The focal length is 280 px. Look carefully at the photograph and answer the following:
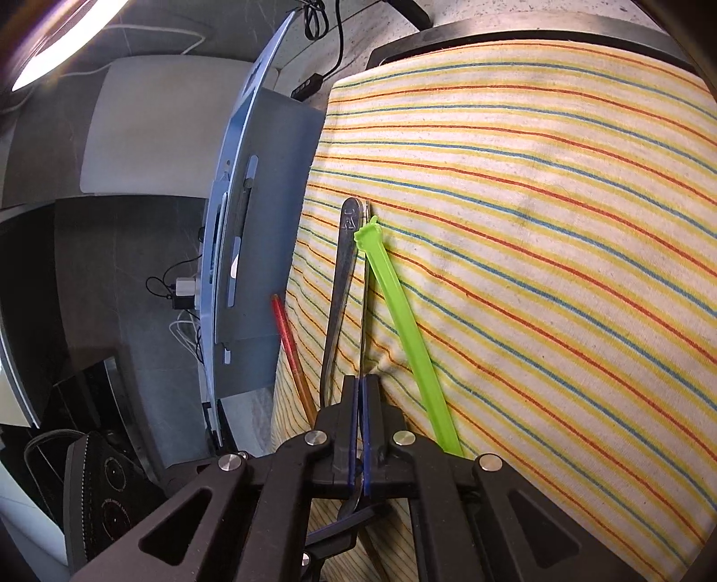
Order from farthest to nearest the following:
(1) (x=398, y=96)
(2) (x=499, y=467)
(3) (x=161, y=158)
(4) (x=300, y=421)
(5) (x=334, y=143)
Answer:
(3) (x=161, y=158)
(4) (x=300, y=421)
(5) (x=334, y=143)
(1) (x=398, y=96)
(2) (x=499, y=467)

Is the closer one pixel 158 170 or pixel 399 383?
pixel 399 383

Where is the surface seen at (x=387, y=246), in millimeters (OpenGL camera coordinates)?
(11, 27, -112)

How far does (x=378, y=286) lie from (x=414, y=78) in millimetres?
97

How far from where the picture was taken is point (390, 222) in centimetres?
11.0

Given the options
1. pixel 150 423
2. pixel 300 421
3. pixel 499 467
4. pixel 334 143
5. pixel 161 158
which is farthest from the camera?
pixel 150 423

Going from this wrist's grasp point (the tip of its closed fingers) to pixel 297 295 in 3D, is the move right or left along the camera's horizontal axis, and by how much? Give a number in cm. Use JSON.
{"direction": "left", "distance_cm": 4.3}

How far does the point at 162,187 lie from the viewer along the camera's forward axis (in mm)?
371

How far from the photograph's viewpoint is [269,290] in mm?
196

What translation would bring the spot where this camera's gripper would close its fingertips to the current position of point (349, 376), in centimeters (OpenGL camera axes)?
(-0.6, 0.8, 1.0)

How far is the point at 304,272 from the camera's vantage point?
168 millimetres

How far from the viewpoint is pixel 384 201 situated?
11.2 centimetres

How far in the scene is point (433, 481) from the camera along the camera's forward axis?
61 mm

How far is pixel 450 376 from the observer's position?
0.09 metres

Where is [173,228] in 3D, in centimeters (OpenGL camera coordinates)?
(-53.1, 23.6, -63.2)

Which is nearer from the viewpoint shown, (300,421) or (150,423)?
(300,421)

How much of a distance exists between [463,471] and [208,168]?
0.55 meters

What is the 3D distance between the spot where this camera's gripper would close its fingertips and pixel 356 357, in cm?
1.5

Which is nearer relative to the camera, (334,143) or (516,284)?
(516,284)

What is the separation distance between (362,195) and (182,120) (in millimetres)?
470

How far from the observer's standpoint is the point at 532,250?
6.5 cm

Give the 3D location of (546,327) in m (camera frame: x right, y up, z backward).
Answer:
(0.051, -0.004, -0.063)

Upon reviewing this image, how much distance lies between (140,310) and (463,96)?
922 mm

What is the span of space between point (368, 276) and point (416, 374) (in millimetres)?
47

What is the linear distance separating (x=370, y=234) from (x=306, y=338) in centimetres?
8.2

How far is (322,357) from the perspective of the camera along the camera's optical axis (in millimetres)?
156

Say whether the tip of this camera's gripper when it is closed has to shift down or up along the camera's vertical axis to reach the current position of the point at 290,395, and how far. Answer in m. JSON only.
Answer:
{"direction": "down", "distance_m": 0.026}
